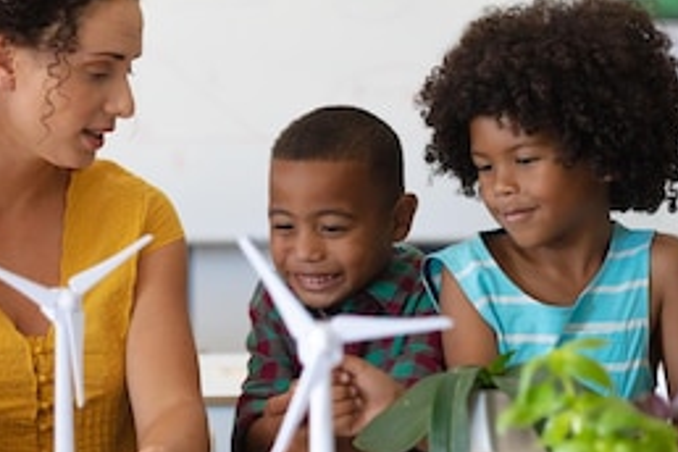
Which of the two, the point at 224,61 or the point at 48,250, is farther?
the point at 224,61

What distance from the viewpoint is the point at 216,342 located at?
515cm

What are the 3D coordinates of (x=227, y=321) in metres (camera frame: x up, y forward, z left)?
(-0.25, 5.20, 0.29)

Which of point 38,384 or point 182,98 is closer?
point 38,384

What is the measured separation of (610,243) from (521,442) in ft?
1.85

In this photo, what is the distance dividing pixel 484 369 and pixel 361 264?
0.62m

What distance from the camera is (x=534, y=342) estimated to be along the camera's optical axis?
2163 millimetres

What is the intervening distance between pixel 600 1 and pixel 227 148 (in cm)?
266

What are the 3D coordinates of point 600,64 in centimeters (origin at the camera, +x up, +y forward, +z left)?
(19, 234, -30)

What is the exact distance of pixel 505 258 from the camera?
2247 millimetres

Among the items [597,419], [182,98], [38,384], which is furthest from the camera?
[182,98]

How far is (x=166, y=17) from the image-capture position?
5.03 meters

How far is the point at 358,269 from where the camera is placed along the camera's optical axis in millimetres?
2314

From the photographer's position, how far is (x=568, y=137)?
2240mm

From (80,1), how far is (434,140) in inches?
19.5

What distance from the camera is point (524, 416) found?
4.46ft

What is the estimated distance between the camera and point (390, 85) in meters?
5.12

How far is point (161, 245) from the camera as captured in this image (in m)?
2.22

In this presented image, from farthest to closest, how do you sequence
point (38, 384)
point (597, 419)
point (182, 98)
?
point (182, 98), point (38, 384), point (597, 419)

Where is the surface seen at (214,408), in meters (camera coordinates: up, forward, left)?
(-0.30, 3.28, 0.20)

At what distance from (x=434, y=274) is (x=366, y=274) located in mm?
96

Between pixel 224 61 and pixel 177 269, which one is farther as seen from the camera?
pixel 224 61

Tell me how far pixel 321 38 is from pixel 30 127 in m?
2.98
